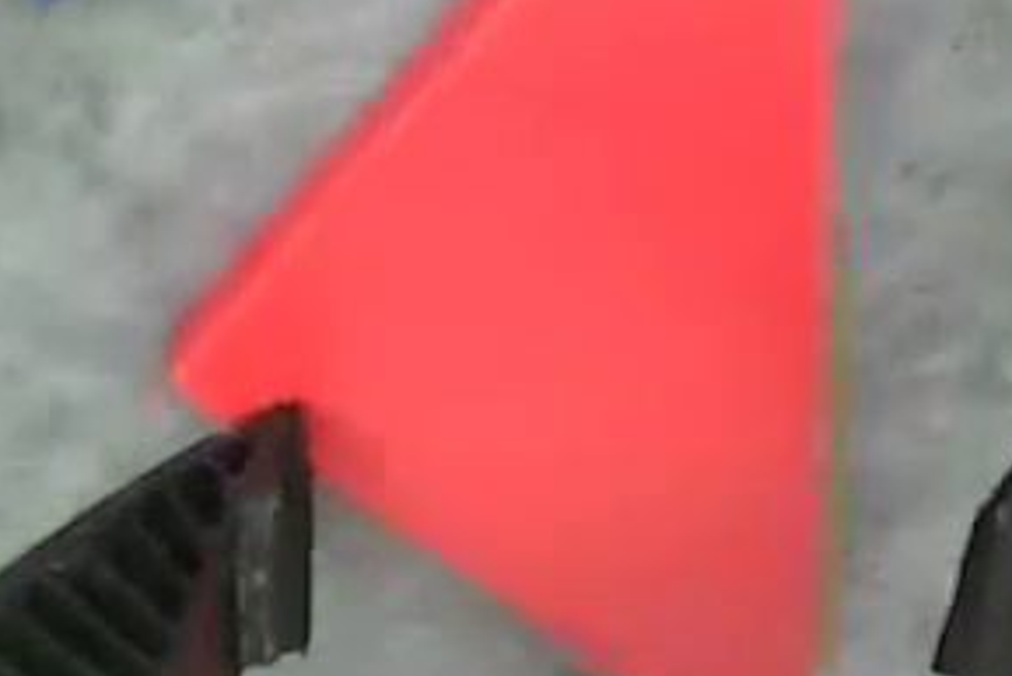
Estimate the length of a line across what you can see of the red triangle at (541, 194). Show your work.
Physical span ~ 3.8 cm
Opposite edges: (307, 188), (832, 203)
Apparent span = sqrt((832 - 307)**2 + (203 - 188)**2) = 525 px
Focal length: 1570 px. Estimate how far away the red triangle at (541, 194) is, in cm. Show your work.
Distance = focal length * physical span / apparent span = 1570 * 3.8 / 525 = 11.4 cm
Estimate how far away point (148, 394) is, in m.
0.123
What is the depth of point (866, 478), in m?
0.135
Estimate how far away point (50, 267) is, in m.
0.117
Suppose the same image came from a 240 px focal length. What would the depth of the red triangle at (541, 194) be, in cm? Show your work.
Distance = focal length * physical span / apparent span = 240 * 3.8 / 525 = 1.7 cm
